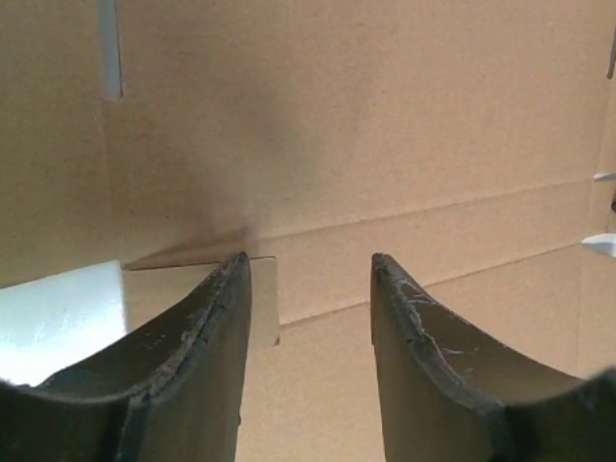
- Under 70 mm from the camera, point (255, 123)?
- No
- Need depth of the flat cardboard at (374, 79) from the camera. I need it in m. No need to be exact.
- About 0.17 m
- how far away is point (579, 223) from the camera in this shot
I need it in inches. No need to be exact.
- About 10 in
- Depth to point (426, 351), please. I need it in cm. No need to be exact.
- About 9 cm
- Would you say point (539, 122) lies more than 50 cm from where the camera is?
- No
